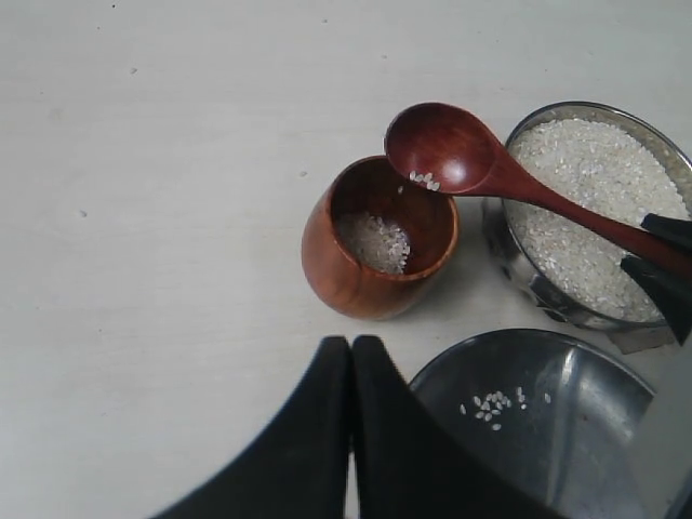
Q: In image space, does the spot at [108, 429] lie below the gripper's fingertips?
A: yes
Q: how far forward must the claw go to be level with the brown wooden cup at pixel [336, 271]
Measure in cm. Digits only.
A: 12.4
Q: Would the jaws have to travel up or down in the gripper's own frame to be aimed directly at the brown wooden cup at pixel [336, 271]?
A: down
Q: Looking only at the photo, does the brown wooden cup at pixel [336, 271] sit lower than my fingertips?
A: no
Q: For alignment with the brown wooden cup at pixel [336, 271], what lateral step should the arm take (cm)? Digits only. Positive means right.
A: -0.5
